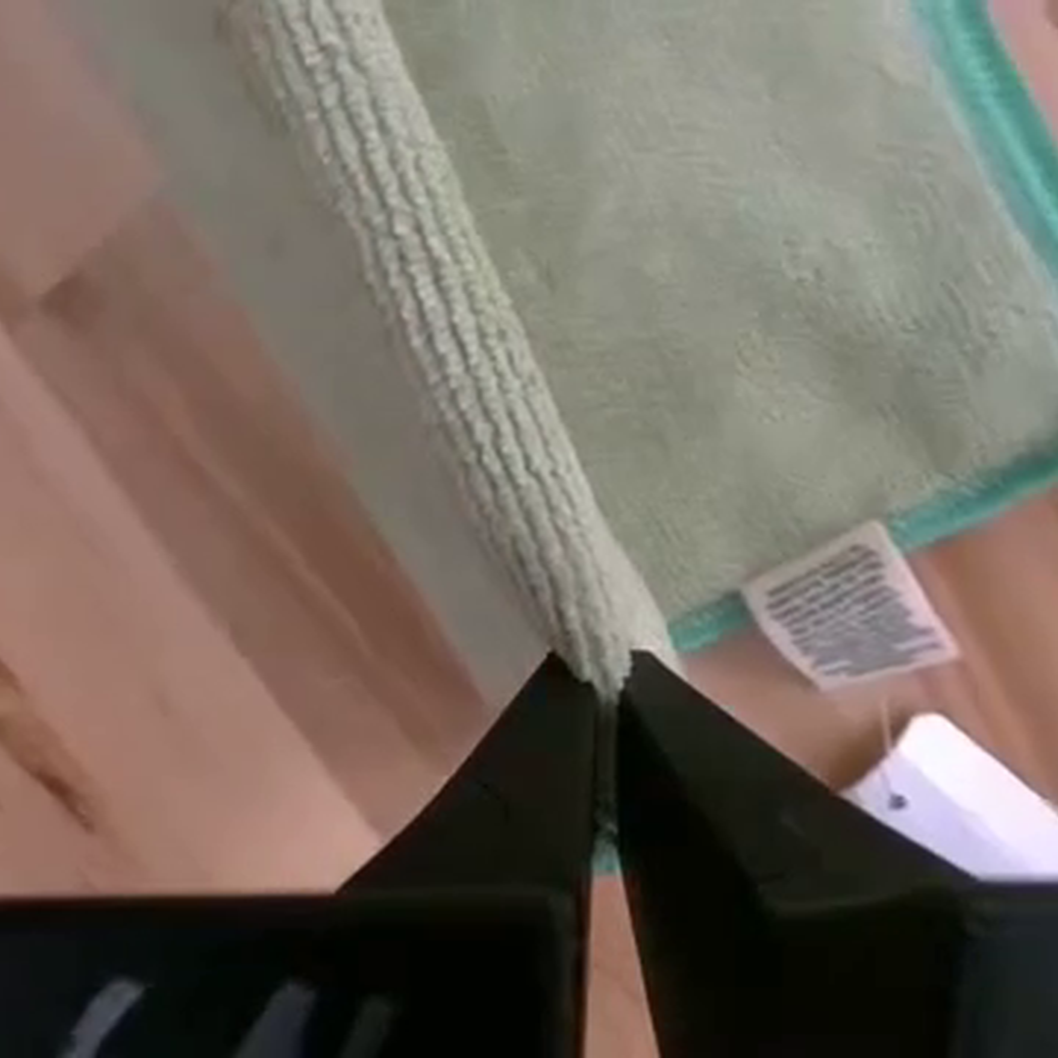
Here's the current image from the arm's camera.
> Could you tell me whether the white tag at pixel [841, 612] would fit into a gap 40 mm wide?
Yes
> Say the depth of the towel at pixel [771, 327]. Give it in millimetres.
162
